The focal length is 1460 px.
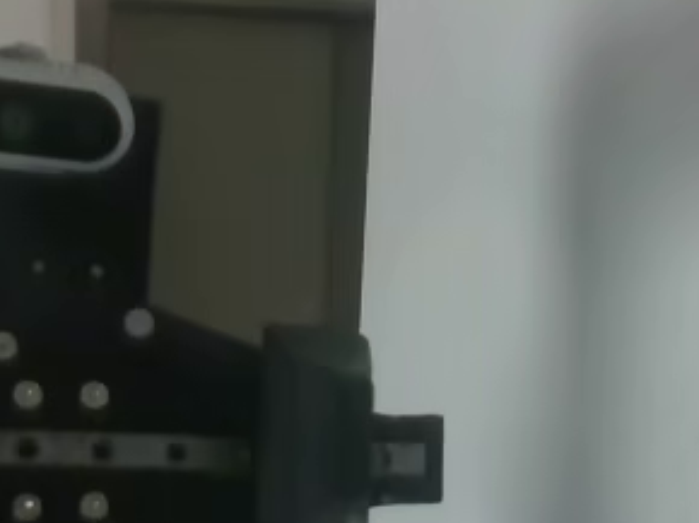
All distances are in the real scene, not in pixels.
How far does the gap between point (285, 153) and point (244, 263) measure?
0.290 ft

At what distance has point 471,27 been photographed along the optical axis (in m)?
0.570

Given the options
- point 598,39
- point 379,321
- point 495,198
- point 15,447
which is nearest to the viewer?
point 15,447

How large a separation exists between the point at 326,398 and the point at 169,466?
33 mm

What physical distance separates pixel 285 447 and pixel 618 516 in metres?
0.191

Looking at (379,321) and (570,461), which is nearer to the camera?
(570,461)

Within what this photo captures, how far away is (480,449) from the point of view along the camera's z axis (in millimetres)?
549

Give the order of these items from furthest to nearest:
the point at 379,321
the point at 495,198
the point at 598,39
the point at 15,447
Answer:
the point at 379,321 > the point at 495,198 > the point at 598,39 > the point at 15,447

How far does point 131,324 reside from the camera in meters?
0.279

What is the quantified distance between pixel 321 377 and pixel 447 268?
0.324m

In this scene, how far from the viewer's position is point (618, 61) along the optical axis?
43.9 cm

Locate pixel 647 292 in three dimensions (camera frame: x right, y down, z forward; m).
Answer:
(0.085, 0.009, 0.416)

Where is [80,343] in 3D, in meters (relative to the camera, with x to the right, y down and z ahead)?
(-0.050, 0.015, 0.277)

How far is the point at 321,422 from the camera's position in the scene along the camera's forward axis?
272 mm

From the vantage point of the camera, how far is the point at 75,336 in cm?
27.7

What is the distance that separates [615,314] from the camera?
43.8 centimetres

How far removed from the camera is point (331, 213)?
1.089 meters

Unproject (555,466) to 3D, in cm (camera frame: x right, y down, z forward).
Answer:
(6.8, 6.7, 47.8)

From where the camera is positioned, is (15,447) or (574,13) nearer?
(15,447)

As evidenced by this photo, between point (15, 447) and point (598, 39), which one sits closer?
point (15, 447)

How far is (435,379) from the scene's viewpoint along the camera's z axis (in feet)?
1.990

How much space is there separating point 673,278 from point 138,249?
177 millimetres

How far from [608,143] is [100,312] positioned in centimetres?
21.3
